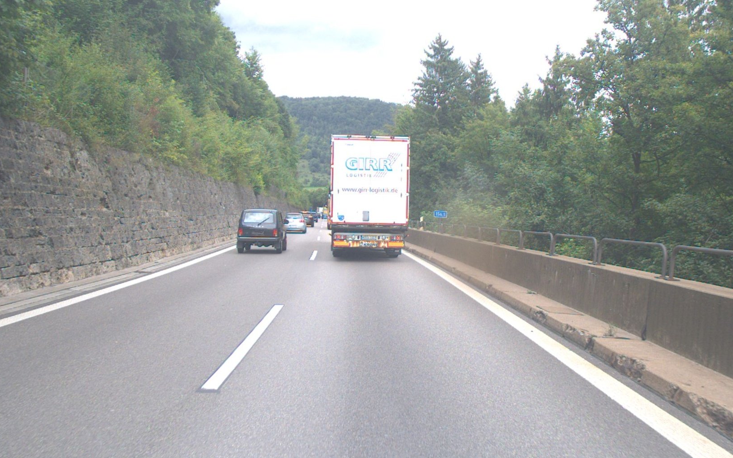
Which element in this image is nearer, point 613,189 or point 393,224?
point 393,224

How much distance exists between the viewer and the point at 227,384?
6.54 meters

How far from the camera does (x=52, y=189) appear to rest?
1535 cm

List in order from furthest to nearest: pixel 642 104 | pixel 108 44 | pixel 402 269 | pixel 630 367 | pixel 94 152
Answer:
1. pixel 108 44
2. pixel 642 104
3. pixel 402 269
4. pixel 94 152
5. pixel 630 367

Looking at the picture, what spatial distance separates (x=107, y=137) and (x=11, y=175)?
6750mm

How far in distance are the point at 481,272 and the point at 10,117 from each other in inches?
429

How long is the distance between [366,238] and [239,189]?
25.7 m

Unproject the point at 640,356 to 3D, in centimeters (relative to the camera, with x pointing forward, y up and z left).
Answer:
(733, -124, -280)

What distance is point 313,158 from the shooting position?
2270 cm

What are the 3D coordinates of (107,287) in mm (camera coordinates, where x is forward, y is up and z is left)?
(14779, -1124, 5207)

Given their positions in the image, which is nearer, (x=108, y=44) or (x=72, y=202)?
(x=72, y=202)

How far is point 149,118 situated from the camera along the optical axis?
79.9 feet

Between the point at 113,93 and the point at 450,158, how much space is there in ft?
179

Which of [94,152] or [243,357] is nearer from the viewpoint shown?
[243,357]

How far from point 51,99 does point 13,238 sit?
504 centimetres

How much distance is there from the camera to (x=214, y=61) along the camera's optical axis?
72.4 m

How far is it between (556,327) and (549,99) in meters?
34.9

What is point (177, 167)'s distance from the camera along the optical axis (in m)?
28.1

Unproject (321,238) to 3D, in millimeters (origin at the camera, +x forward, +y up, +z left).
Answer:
(42769, -554, 2630)

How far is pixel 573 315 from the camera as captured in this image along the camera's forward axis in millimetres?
10184

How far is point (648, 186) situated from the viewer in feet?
79.5

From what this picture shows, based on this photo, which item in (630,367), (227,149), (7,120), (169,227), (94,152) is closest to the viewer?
(630,367)

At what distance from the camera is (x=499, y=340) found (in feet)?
29.6
